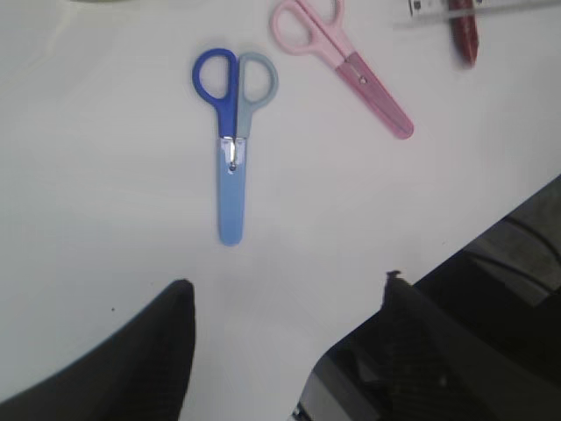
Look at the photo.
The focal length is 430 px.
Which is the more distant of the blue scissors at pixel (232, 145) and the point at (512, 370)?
Probably the blue scissors at pixel (232, 145).

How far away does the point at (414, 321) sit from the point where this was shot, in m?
Close to 0.094m.

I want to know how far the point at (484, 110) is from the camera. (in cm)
It's 30.5cm away.

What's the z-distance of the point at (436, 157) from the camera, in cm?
The depth is 30.0cm.

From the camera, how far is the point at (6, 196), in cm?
Roughly 25.1cm from the viewpoint.

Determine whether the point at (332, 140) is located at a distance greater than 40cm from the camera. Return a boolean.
false

